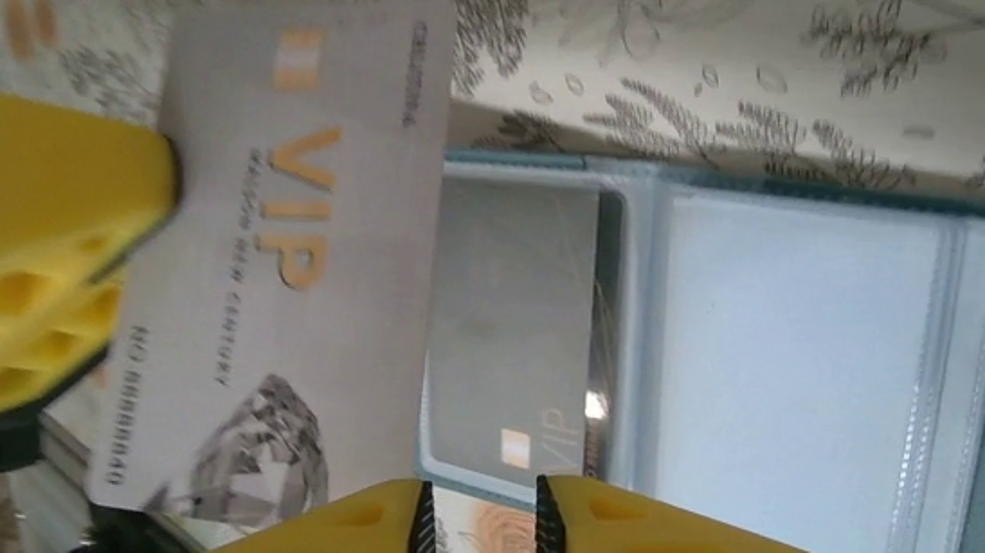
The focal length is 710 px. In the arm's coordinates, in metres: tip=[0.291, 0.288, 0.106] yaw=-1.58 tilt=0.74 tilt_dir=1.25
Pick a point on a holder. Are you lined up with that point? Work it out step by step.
Holder: at (796, 350)
Going straight down, the gripper lands at: (724, 337)
Offset right in the picture ≈ 0.015 m
Offset up in the picture ≈ 0.001 m
Picture right, in the arm's axes = (cos(yaw), sin(yaw)) = (cos(-1.58), sin(-1.58)) = (-0.009, -1.000)
Picture up, in the arm's axes = (-sin(yaw), cos(yaw)) = (1.000, -0.009)
Move = offset right · picture right + offset up · picture up = 0.015 · (-0.009, -1.000) + 0.001 · (1.000, -0.009) = (0.001, -0.015) m
New position = tip + move = (0.291, 0.288) + (0.001, -0.015) = (0.292, 0.273) m
Length of the move = √(0.001² + (-0.015)²) = 0.015 m
Lined up (within 0.02 m)? 0.015 < 0.02, so yes
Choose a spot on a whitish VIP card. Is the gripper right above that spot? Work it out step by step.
Whitish VIP card: at (283, 296)
Going straight down, the gripper lands at: (724, 337)
Offset right in the picture ≈ -0.041 m
Offset up in the picture ≈ 0.023 m
Picture right, in the arm's axes = (cos(yaw), sin(yaw)) = (cos(-1.58), sin(-1.58)) = (-0.009, -1.000)
Picture up, in the arm's axes = (-sin(yaw), cos(yaw)) = (1.000, -0.009)
Move = offset right · picture right + offset up · picture up = -0.041 · (-0.009, -1.000) + 0.023 · (1.000, -0.009) = (0.023, 0.041) m
New position = tip + move = (0.291, 0.288) + (0.023, 0.041) = (0.314, 0.329) m
Length of the move = √(0.023² + 0.041²) = 0.047 m
Lined up (within 0.02 m)? 0.047 ≥ 0.02, so no
